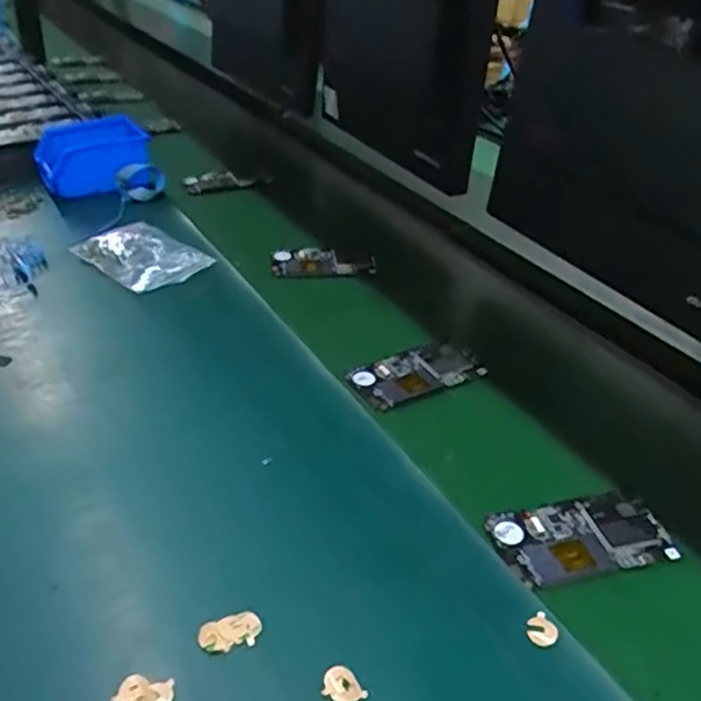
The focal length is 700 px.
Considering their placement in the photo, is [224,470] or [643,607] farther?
[224,470]

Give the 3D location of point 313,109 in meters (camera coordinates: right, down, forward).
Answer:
(-0.065, -0.428, 1.248)

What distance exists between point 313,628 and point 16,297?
49.7 centimetres

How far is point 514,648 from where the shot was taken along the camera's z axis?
1.359ft

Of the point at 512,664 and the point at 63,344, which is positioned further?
the point at 63,344

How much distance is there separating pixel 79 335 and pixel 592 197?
0.52 m

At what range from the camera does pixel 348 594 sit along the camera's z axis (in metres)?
0.45

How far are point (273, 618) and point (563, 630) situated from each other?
6.92 inches

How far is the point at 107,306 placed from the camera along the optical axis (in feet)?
2.32

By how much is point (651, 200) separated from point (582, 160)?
3.65 inches

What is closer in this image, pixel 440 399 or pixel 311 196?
pixel 440 399

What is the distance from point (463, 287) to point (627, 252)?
0.23 meters

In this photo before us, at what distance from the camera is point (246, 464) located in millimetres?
539

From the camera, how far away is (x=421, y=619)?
0.43 m

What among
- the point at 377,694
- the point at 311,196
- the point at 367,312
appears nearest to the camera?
the point at 377,694

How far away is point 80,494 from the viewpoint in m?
0.52

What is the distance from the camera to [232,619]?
1.400 ft

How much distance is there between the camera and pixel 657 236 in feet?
2.12

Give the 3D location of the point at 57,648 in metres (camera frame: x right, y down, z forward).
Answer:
(-0.176, 0.178, 0.421)

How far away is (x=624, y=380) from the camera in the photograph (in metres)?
0.82

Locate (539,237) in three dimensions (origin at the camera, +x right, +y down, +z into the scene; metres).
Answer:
(0.207, -0.124, 0.771)

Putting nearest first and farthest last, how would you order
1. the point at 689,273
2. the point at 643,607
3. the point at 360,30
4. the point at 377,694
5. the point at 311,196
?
the point at 377,694 → the point at 643,607 → the point at 689,273 → the point at 360,30 → the point at 311,196

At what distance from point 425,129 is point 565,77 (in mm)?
260
